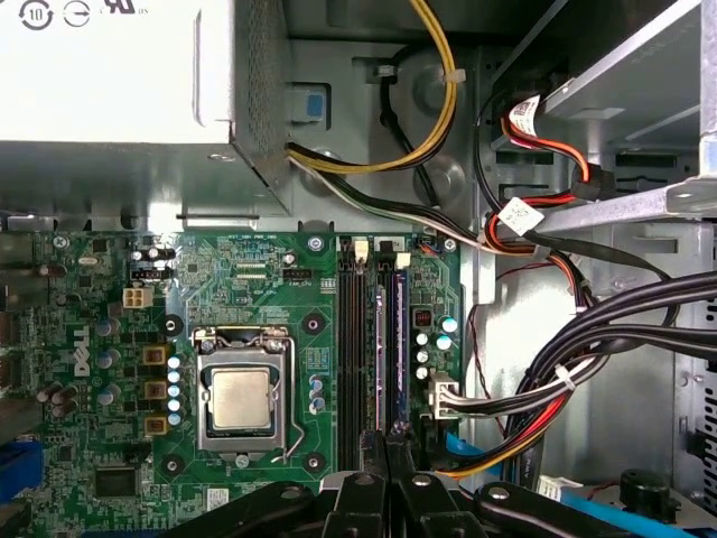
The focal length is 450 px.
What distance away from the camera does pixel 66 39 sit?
9.3 centimetres

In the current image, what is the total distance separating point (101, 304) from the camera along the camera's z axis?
0.231m

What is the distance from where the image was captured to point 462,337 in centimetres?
25.2

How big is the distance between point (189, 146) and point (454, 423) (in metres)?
0.202

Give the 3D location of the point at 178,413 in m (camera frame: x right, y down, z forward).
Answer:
(-0.093, 0.072, 0.232)

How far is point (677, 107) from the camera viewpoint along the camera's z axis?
17.7cm

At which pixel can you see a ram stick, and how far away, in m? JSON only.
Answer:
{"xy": [399, 336], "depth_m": 0.228}

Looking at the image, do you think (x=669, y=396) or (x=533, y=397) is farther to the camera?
(x=669, y=396)

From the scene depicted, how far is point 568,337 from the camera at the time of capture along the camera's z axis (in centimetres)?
19.6

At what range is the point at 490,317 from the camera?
26.0cm

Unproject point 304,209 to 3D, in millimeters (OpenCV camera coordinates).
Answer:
(-29, -37, 247)

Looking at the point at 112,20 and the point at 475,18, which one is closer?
the point at 112,20

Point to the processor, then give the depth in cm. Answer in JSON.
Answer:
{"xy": [242, 400], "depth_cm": 23.1}

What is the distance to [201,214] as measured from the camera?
237mm

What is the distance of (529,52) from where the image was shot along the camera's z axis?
0.657ft

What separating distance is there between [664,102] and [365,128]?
0.459 feet

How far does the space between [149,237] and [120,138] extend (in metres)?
0.149

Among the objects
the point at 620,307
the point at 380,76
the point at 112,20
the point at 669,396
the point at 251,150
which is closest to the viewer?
the point at 112,20

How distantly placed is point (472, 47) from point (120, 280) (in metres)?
0.231
